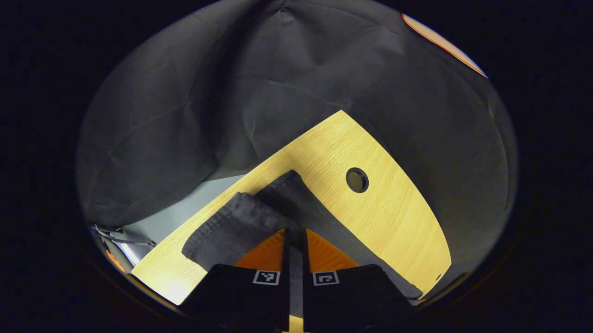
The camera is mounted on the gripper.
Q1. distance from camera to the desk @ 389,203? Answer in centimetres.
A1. Approximately 27 cm.

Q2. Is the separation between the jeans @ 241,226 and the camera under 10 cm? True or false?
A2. False.

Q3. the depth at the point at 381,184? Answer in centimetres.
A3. Approximately 29 cm.

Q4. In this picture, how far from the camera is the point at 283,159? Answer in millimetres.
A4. Approximately 256 mm.

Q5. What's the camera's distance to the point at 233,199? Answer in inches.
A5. Approximately 8 in.

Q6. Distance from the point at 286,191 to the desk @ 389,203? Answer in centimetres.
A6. Approximately 23 cm.

